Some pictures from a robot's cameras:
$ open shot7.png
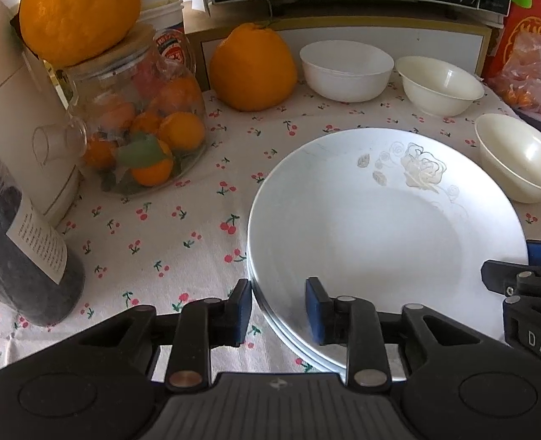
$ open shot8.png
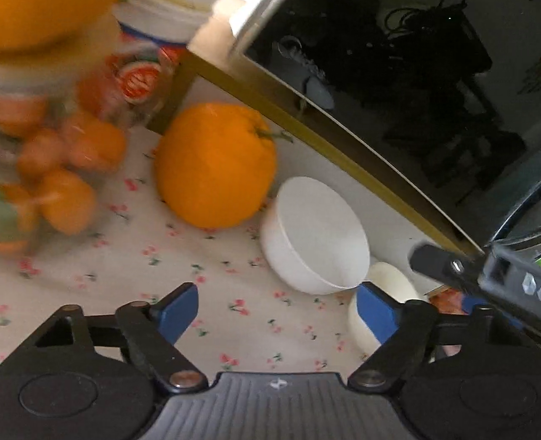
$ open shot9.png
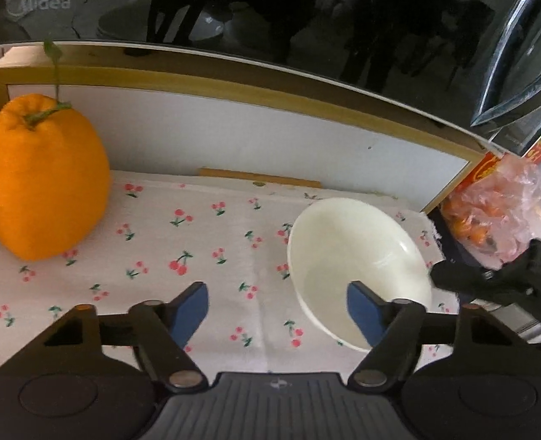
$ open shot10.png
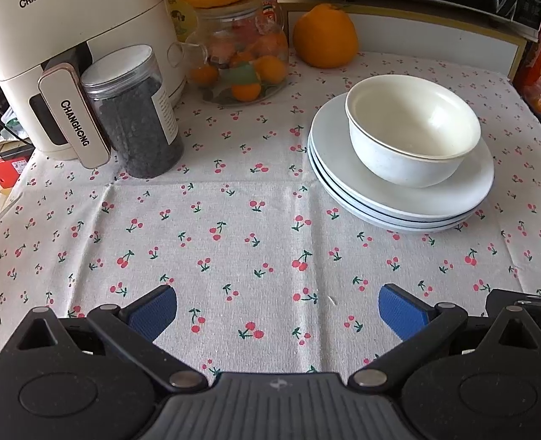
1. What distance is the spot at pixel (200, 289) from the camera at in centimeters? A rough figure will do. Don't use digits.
Twenty-two centimetres.
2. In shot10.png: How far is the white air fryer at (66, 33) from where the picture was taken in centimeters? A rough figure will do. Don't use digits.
Twenty-one centimetres.
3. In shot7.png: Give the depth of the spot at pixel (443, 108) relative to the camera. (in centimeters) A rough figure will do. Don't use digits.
Twenty-nine centimetres.
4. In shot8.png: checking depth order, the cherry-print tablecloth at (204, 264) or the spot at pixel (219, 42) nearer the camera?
The cherry-print tablecloth at (204, 264).
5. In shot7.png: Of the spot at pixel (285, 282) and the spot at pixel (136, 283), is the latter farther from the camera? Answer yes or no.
Yes.
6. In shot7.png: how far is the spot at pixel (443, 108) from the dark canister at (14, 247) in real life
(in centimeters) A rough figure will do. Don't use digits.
Thirty-nine centimetres.
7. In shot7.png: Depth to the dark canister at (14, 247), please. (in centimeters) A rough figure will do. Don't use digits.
Fourteen centimetres.
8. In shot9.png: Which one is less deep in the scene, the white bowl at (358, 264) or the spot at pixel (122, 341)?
The spot at pixel (122, 341).
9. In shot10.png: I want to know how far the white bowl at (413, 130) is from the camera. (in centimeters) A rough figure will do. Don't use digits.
Twenty-five centimetres.
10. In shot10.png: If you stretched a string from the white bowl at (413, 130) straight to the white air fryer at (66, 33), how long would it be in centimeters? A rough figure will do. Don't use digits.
Thirty-three centimetres.
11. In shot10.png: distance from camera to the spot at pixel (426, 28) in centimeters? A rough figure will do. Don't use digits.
Forty-one centimetres.
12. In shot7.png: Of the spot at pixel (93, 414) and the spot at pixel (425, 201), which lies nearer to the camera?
The spot at pixel (93, 414).
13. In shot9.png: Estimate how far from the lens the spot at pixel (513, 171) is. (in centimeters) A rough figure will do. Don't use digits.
Thirty-nine centimetres.
